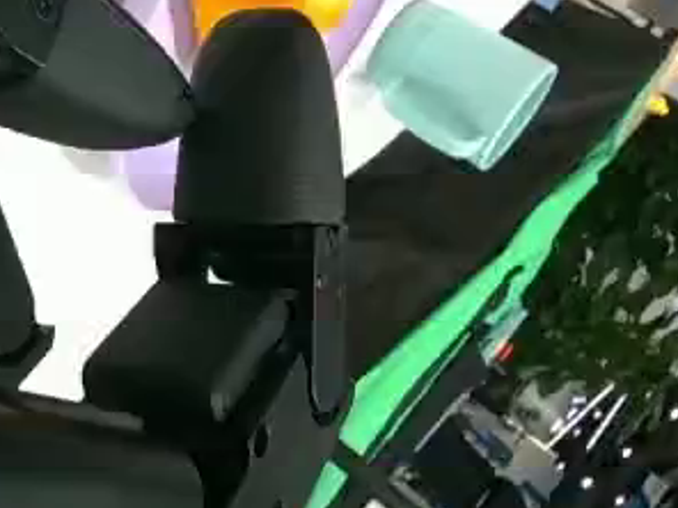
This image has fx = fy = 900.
Q1. How far off is the teal cup at x=461, y=76 from whoever took this picture? Measure in m.
A1. 0.55m

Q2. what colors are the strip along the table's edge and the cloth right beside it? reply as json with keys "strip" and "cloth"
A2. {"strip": "green", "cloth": "black"}

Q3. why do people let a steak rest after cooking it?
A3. resting helps the meat hold on to its juices when it's cut.

Q4. How far apart are pixel x=90, y=241 and the teal cup at x=461, y=76 in real space, point to point? Measure in m.
A4. 0.26m

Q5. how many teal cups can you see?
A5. there is one teal cup.

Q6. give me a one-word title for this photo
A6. robotics

